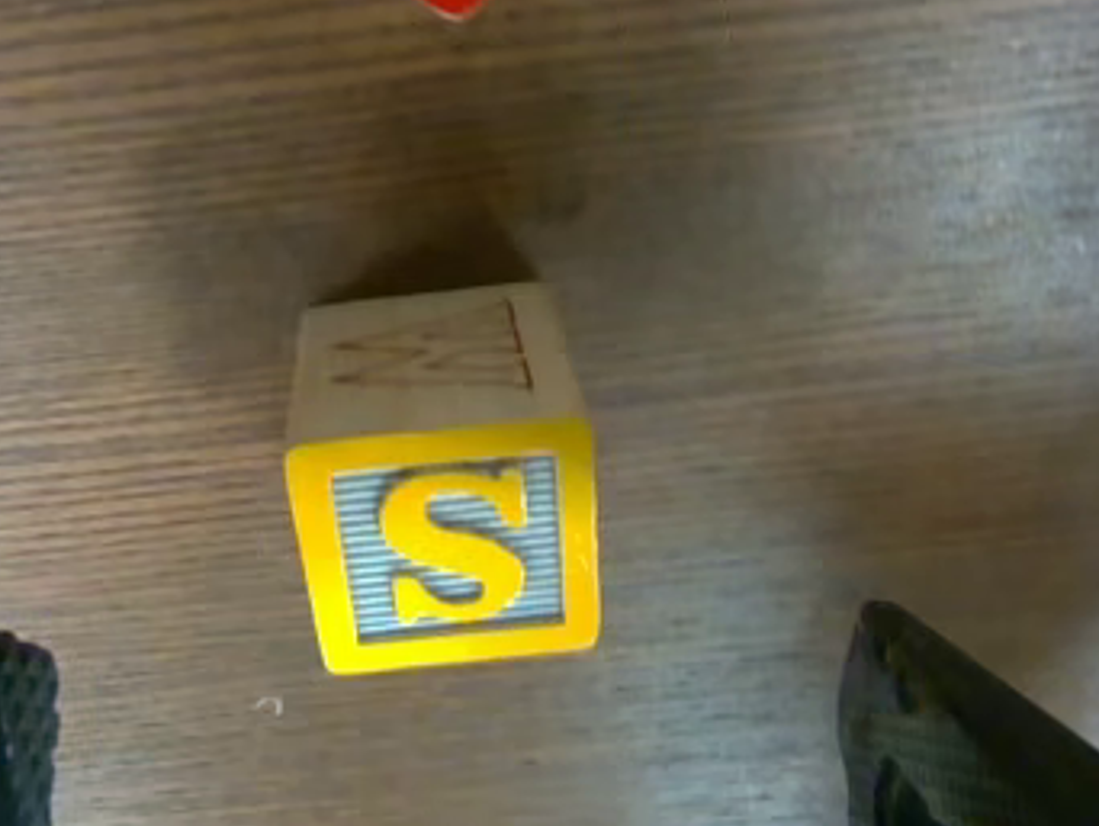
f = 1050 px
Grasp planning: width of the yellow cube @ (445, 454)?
3.0 cm
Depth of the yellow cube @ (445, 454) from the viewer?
10.1 cm
